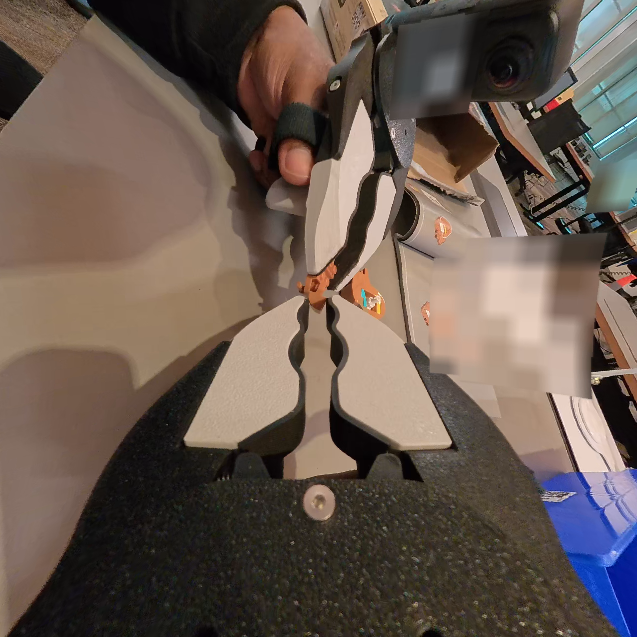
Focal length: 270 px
What's the depth to the cardboard box at (448, 148)? Tell me briefly. -> Maybe 52.4 centimeters.
Need depth of pixel (247, 239) from the camera. Tell me briefly. -> Estimated at 20.5 centimeters.
Would pixel (569, 157) be farther from the viewpoint than pixel (346, 100)? (Y/N) -> Y
Give me the range from the camera to pixel (411, 186). Answer in a sentence. -> Pixel (411, 186) sits about 36.4 centimeters away.
Pixel (347, 137) — depth? Tell me briefly. -> Around 13.4 centimeters.
How much extra distance from the camera does pixel (292, 272) have compared with pixel (114, 423)? Tell me briefly. -> Roughly 9.0 centimeters farther from the camera.
Pixel (411, 186) from the cardboard box at (448, 148), distance? Tell me briefly. -> Approximately 25.6 centimeters.
